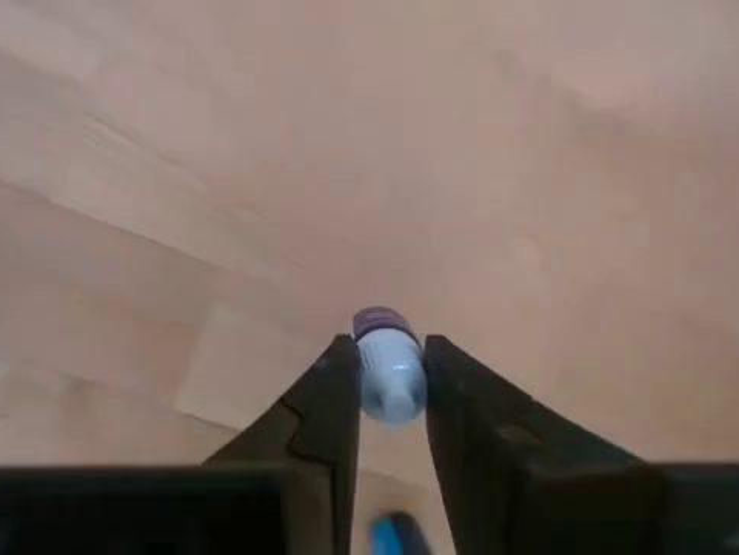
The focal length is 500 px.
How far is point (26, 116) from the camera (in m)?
0.14
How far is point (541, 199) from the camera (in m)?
0.16
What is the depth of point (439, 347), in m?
0.10
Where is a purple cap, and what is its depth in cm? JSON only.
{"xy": [376, 316], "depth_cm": 12.2}
